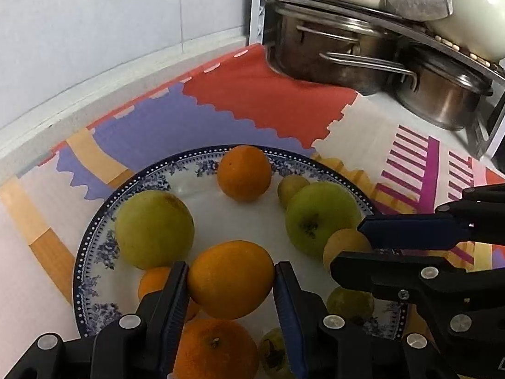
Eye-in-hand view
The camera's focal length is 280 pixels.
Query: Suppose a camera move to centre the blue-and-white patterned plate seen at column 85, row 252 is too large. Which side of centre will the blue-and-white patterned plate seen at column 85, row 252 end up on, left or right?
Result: right
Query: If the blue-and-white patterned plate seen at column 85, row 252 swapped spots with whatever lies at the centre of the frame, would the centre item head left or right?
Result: left
